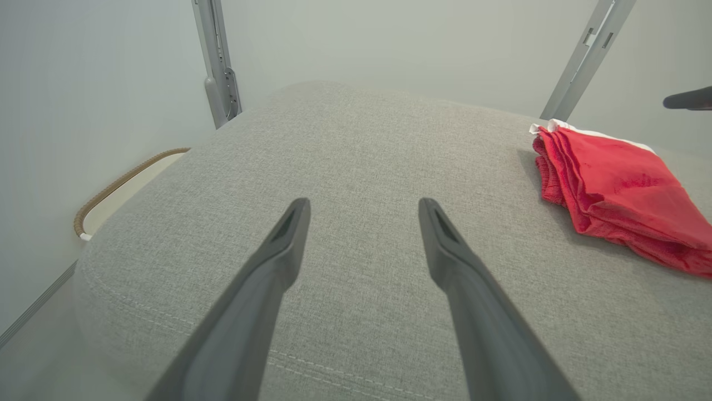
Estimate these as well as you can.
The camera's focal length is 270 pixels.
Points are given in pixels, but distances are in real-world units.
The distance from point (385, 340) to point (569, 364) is 0.13 m.
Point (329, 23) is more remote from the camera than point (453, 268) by 0.66 m.
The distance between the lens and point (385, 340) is 0.19 m.
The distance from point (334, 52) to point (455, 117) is 0.52 m.
